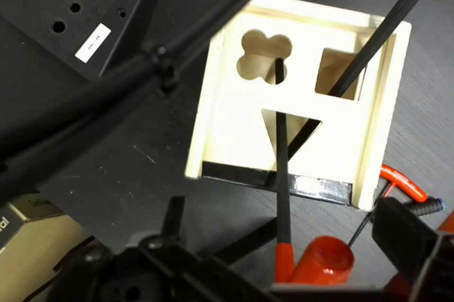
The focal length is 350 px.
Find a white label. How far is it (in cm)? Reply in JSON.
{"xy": [95, 40], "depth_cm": 33.8}
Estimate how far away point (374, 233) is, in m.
0.159
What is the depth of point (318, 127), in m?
0.258
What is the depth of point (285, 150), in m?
0.255
